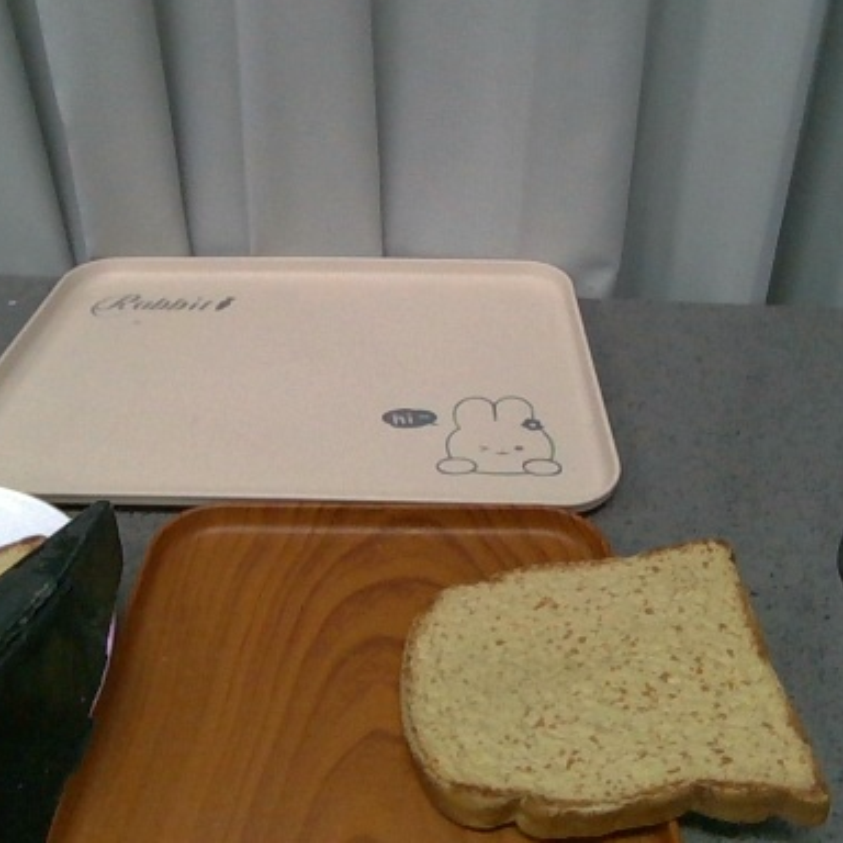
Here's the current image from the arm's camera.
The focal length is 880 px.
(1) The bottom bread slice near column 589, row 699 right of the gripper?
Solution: yes
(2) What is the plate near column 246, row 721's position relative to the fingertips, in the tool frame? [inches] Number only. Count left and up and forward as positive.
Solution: 2.6, -9.6, 5.8
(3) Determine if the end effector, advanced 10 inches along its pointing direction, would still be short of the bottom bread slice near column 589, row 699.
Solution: no
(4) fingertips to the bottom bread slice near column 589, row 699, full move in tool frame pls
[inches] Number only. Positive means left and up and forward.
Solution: -2.6, -8.5, 5.4
